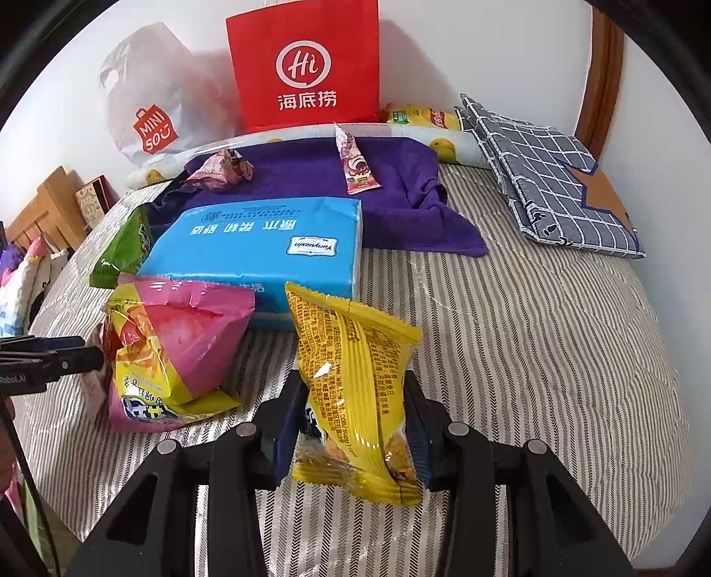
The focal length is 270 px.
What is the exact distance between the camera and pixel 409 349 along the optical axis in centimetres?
11.1

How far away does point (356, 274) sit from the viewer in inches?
5.82

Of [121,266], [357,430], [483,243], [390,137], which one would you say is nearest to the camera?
[357,430]

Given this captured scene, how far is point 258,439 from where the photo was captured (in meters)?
0.075

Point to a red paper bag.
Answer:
[307,67]

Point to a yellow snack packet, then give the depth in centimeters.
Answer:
(356, 377), 8.8 centimeters

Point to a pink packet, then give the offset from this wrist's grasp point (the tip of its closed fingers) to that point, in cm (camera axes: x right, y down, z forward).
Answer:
(222, 171), offset (-15.2, -19.8, 13.8)

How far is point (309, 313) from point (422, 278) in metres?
0.133

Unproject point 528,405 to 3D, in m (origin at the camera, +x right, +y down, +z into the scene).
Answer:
(0.116, 0.063, 0.144)

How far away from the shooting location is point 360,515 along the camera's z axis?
11.5 centimetres

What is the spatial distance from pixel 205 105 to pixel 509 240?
0.501 m

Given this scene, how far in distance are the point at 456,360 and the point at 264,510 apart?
15.0 centimetres

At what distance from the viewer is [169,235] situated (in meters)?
0.167

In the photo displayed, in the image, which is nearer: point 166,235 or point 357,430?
point 357,430

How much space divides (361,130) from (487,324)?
317 mm

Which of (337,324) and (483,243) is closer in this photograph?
(337,324)

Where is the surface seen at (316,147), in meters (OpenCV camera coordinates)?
(-0.050, -0.229, 0.339)

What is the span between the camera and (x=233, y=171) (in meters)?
0.293

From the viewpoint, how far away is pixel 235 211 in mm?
176

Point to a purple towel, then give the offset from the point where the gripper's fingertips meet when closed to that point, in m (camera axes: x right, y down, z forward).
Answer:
(400, 195), offset (0.051, -0.157, 0.143)

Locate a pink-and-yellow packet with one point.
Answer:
(178, 346)

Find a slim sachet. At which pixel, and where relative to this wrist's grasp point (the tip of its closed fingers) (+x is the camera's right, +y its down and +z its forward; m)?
[356,169], offset (0.004, -0.198, 0.159)

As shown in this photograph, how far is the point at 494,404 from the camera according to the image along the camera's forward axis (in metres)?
0.148
